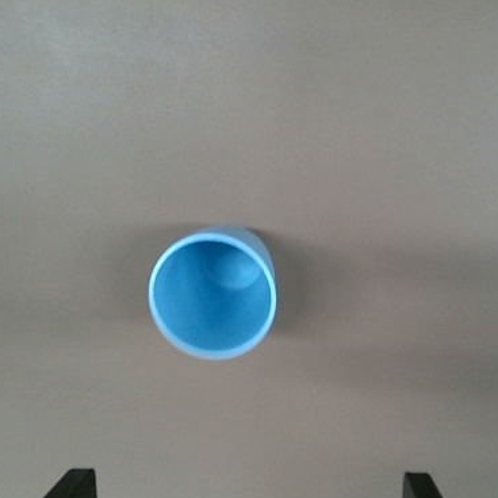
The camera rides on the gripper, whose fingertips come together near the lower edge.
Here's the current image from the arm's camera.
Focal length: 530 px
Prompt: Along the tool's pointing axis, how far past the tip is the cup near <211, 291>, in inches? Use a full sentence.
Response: The forward offset of the cup near <211, 291> from the gripper's fingertips along the tool axis is 10.0 in.

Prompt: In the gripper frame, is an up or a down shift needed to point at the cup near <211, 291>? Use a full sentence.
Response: To aim directly at the cup near <211, 291>, the end effector must shift, in its own frame, up.

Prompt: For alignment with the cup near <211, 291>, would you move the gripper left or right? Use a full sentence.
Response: To center on the cup near <211, 291>, the arm must translate left.

